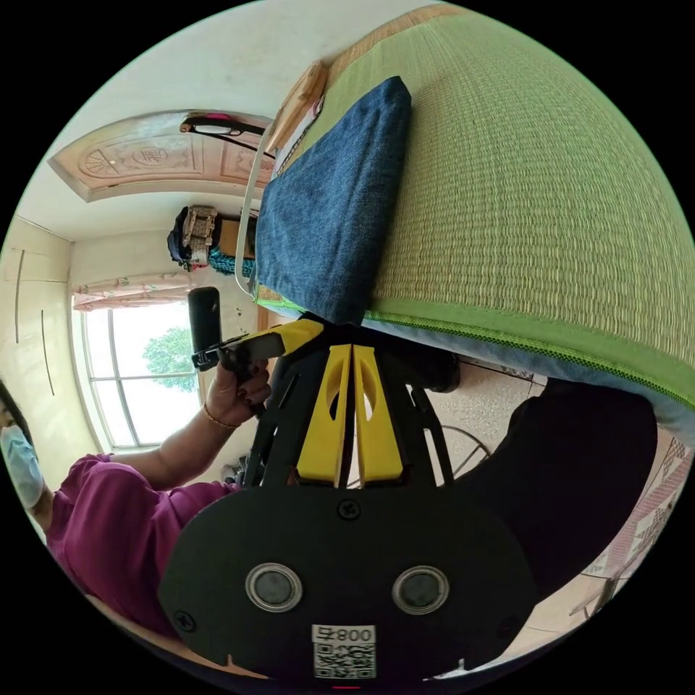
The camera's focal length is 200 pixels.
the spot at pixel (405,229) depth (from camera): 187 mm.
the spot at pixel (230,410) distance from lens: 233 mm.
camera-to-spot at pixel (189,239) distance: 1477 mm.
sensor-to-spot at pixel (517,313) distance: 112 mm.
farther from camera (the spot at pixel (506,303) vs the spot at pixel (437,286)): The spot at pixel (437,286).
the spot at pixel (505,218) range from camera: 109 mm.
